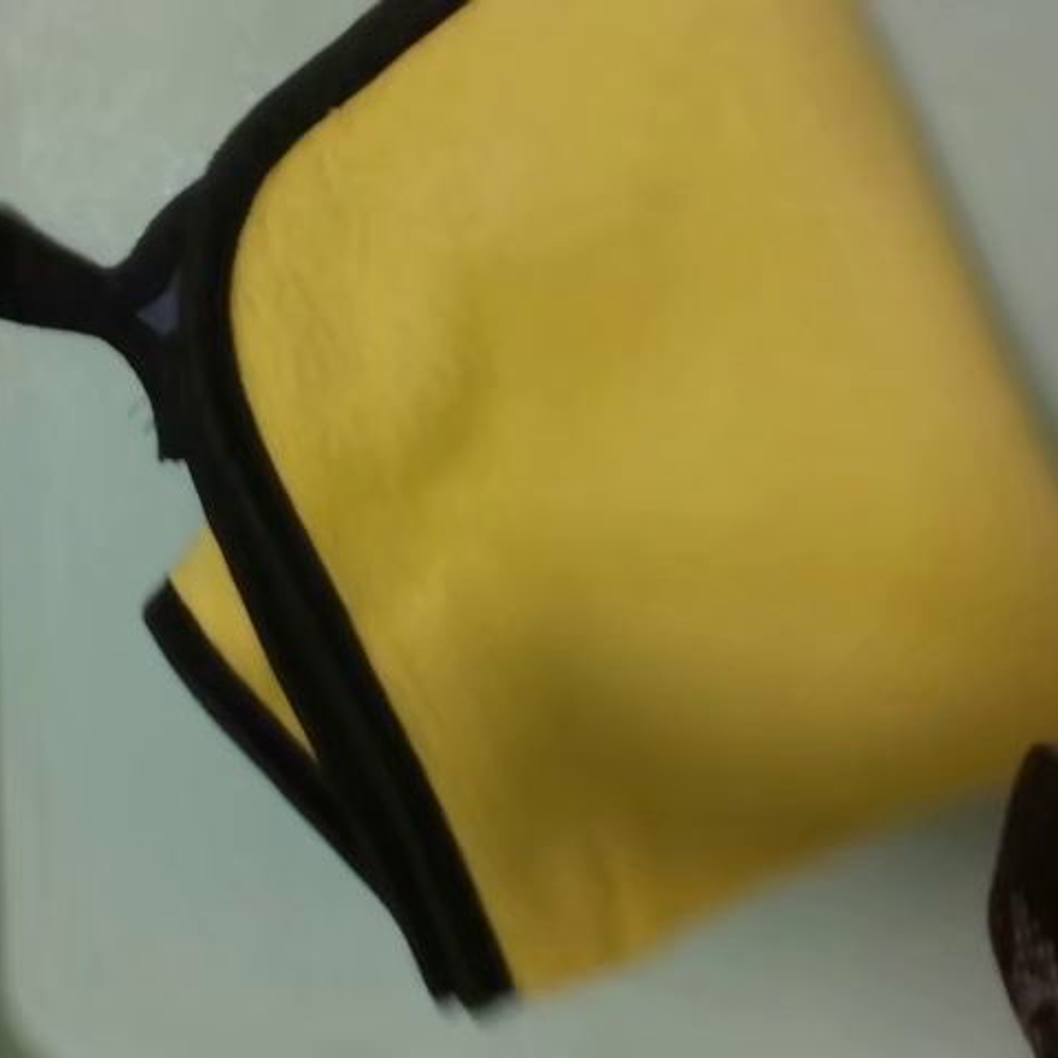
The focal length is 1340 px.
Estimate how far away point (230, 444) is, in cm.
25.1
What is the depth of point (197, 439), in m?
0.254
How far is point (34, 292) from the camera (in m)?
0.267
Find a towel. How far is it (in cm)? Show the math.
Location: (618, 508)
Edge pixels: (155, 637), (971, 270)
Apparent size = √((971 − 155)² + (637 − 270)²) = 895 px
Physical size ≈ 16.6 cm
Distance from the camera = focal length × physical size / apparent size = 1340 × 16.6 / 895 = 24.9 cm
